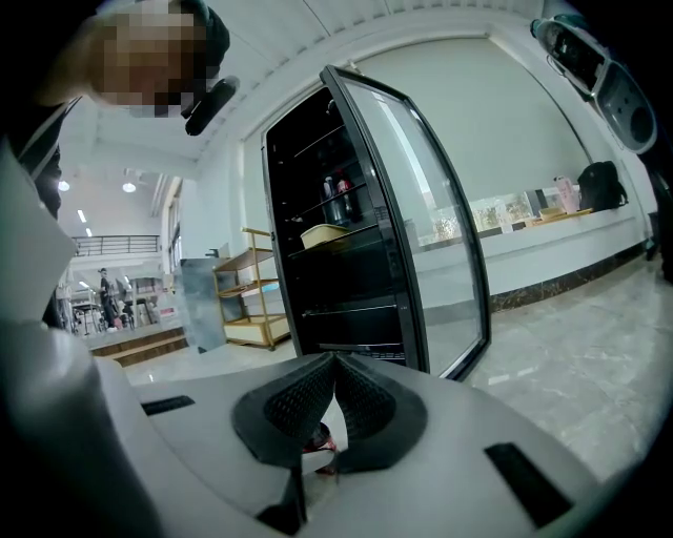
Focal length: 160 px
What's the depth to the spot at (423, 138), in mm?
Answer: 437 millimetres
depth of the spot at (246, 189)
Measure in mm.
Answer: 1646 millimetres
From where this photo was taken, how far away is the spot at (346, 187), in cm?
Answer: 62.9 centimetres
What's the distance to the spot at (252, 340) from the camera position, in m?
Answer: 0.995 metres
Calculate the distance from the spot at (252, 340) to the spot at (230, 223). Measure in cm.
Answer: 126.2 centimetres
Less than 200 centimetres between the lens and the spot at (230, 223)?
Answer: Yes
